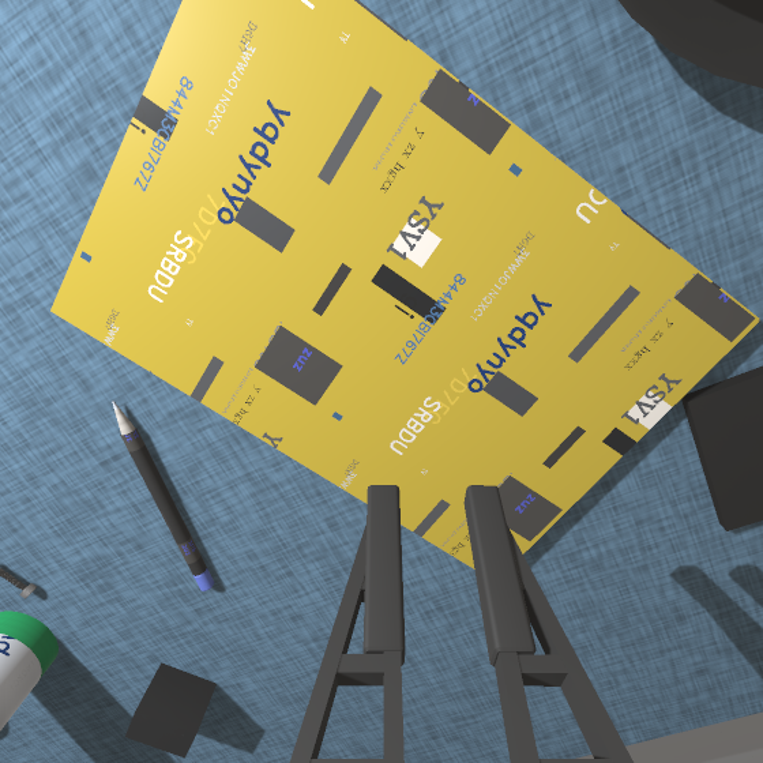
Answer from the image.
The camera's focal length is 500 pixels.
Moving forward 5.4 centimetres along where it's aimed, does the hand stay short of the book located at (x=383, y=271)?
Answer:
Yes
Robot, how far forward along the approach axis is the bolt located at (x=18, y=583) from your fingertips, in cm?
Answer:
7.1 centimetres
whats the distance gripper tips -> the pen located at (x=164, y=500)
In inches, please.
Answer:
7.0 inches
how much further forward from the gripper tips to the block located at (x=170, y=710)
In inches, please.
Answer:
1.1 inches
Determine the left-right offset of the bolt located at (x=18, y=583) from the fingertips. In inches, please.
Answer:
8.5 inches to the left
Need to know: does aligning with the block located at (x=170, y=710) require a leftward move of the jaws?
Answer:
Yes
